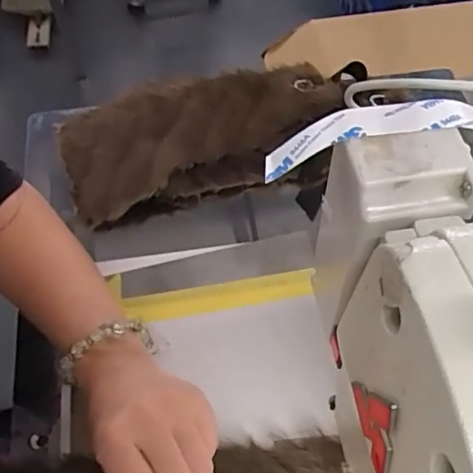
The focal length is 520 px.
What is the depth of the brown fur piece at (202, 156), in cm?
48.9
